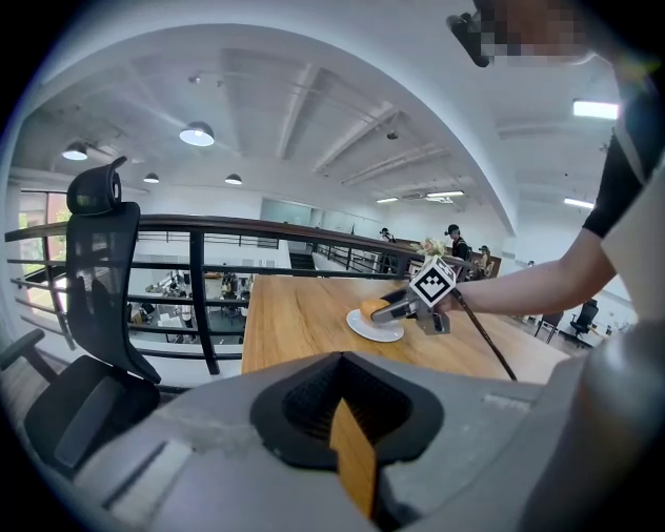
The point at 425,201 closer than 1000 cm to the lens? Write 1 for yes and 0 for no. 1
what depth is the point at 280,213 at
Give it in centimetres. 576.4 cm
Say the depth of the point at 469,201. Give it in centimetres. 376.6 cm
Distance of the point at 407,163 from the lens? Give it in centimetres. 368.3 cm
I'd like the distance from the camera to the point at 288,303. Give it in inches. 17.9 in
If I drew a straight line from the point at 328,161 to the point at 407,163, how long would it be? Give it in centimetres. 255.0 cm
